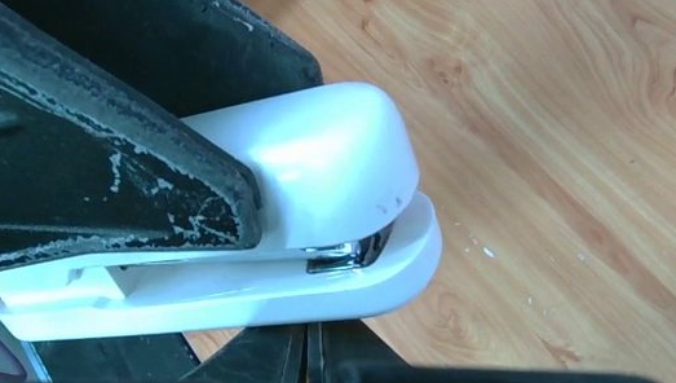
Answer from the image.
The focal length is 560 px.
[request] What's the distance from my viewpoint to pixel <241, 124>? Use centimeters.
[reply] 8.3cm from the camera.
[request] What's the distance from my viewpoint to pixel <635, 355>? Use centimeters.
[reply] 32.7cm from the camera.
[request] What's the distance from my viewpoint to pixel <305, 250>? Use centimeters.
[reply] 8.4cm from the camera.
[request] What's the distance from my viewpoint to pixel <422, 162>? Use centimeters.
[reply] 38.3cm from the camera.
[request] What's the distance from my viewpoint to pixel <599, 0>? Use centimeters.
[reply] 36.5cm from the camera.
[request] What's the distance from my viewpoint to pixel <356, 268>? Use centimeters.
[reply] 8.9cm from the camera.
